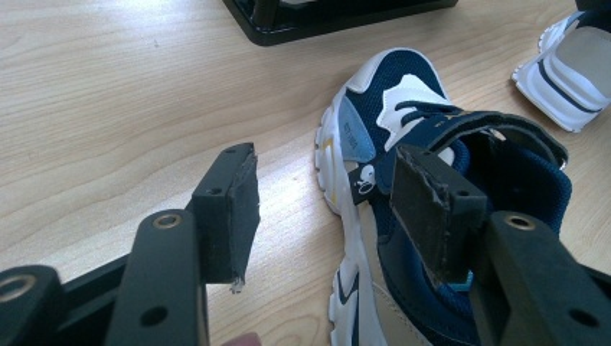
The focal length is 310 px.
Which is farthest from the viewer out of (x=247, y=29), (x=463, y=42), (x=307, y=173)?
(x=463, y=42)

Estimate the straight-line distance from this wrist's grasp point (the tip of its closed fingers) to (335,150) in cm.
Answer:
8.2

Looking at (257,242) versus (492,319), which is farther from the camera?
(257,242)

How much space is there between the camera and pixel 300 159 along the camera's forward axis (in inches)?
8.19

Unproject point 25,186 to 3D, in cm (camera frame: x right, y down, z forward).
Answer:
(-14.2, 0.7, 15.7)

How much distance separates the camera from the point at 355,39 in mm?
282

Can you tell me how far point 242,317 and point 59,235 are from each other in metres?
0.098

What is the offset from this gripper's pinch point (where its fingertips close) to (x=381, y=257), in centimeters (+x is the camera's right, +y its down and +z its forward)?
(2.6, 3.9, 1.8)

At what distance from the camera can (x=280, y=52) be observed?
0.249 meters

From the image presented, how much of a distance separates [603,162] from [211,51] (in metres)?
0.367

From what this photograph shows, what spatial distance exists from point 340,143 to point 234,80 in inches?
3.77

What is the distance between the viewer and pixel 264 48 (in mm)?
247

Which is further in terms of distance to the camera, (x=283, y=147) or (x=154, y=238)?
(x=283, y=147)

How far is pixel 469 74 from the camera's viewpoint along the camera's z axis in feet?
0.999

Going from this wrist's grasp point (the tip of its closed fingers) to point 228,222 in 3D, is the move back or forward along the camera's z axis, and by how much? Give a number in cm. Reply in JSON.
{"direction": "back", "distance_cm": 2.9}

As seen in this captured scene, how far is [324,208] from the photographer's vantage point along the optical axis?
0.196 m

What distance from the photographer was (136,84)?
0.660ft

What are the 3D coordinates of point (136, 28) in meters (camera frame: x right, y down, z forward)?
(-0.121, -0.104, 0.222)

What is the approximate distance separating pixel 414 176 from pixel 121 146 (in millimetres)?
165

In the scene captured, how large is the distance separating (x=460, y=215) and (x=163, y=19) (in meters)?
0.248

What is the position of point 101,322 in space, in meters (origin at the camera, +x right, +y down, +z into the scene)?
(-0.041, 0.030, 0.062)

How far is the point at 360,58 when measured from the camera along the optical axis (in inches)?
10.69

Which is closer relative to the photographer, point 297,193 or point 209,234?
point 209,234

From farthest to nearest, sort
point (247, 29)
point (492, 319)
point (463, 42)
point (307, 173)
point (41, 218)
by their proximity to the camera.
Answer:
point (463, 42), point (247, 29), point (307, 173), point (41, 218), point (492, 319)

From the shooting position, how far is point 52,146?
17.0cm

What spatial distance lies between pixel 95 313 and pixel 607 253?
1.091 feet

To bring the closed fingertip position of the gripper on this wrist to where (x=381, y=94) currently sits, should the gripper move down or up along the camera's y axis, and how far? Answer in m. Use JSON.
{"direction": "up", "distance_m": 0.042}
